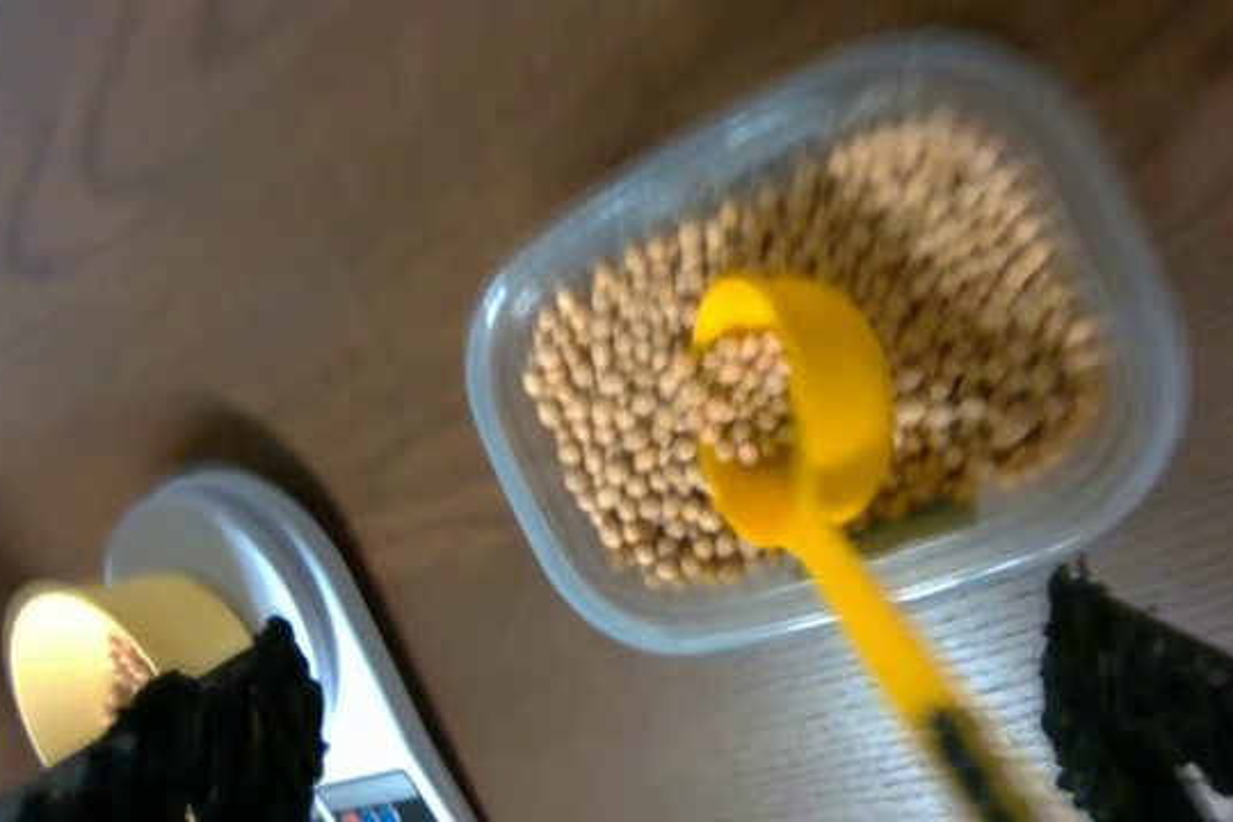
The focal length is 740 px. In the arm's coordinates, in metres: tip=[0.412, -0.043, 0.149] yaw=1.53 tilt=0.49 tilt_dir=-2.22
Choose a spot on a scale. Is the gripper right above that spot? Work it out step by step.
Scale: pixel (220, 528)
Where the gripper would land: (808, 496)
Error right in the image ≈ -0.261 m
Error up in the image ≈ -0.054 m
Image right, in the arm's axes = (cos(yaw), sin(yaw)) = (cos(1.53), sin(1.53)) = (0.041, 0.999)
Image up, in the arm's axes = (-sin(yaw), cos(yaw)) = (-0.999, 0.041)
Move = error right × image right + error up × image up = -0.261 × (0.041, 0.999) + (-0.054) × (-0.999, 0.041) = (0.043, -0.263) m
Goal = tip + move = (0.412, -0.043) + (0.043, -0.263) = (0.455, -0.306) m
Distance to move = √(0.043² + (-0.263)²) = 0.266 m
Lined up (within 0.02 m)? 0.266 ≥ 0.02, so no
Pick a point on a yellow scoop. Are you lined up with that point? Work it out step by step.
Yellow scoop: pixel (788, 501)
Where the gripper would land: (808, 496)
Error right in the image ≈ -0.006 m
Error up in the image ≈ -0.003 m
Image right, in the arm's axes = (cos(yaw), sin(yaw)) = (cos(1.53), sin(1.53)) = (0.041, 0.999)
Image up, in the arm's axes = (-sin(yaw), cos(yaw)) = (-0.999, 0.041)
Move = error right × image right + error up × image up = -0.006 × (0.041, 0.999) + (-0.003) × (-0.999, 0.041) = (0.003, -0.006) m
Goal = tip + move = (0.412, -0.043) + (0.003, -0.006) = (0.415, -0.049) m
Distance to move = √(0.003² + (-0.006)²) = 0.007 m
Lined up (within 0.02 m)? 0.007 < 0.02, so yes
